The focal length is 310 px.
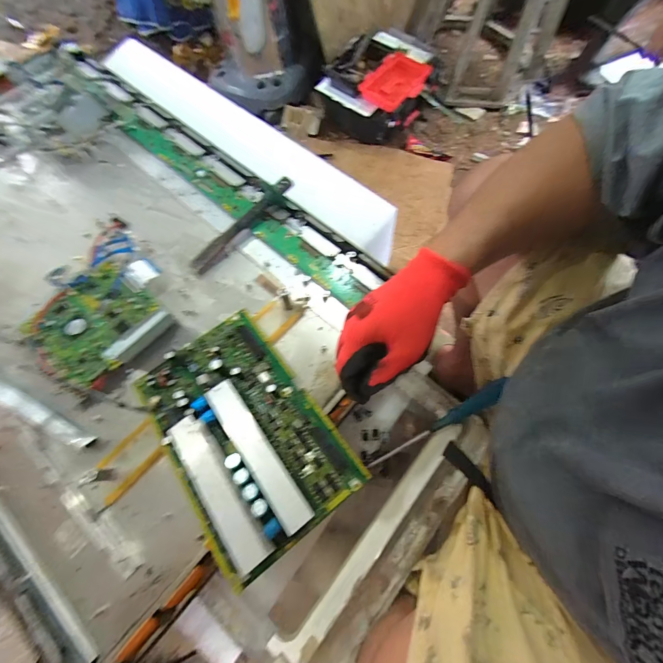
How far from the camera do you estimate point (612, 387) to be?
25.7 centimetres

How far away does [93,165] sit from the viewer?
59.5cm

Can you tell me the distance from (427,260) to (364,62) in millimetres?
1009

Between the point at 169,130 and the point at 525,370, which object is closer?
the point at 525,370

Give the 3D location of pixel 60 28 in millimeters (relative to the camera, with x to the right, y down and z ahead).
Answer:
(-1020, -1139, 1181)

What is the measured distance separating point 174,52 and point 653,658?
1630 millimetres

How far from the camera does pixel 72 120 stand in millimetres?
594

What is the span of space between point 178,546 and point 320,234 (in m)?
0.475

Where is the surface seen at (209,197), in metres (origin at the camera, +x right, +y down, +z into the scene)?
(-0.217, -0.238, 0.559)

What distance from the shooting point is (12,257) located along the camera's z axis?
20.88 inches

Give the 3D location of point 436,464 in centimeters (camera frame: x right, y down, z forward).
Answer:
(14.1, 17.9, 42.4)

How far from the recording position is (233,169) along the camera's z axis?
57.2 cm

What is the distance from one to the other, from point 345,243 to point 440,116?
3.096 ft

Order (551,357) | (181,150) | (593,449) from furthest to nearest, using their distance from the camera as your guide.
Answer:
1. (181,150)
2. (551,357)
3. (593,449)

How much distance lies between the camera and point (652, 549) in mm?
192

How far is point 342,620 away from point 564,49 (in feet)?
6.544

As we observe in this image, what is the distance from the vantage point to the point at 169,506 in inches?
15.50

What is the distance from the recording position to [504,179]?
0.309 m

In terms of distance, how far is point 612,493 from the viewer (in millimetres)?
214

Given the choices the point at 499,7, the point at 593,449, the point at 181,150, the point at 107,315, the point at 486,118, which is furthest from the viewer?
the point at 499,7

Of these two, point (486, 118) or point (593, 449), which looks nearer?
point (593, 449)

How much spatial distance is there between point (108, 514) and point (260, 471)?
209 mm

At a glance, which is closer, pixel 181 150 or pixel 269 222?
pixel 269 222
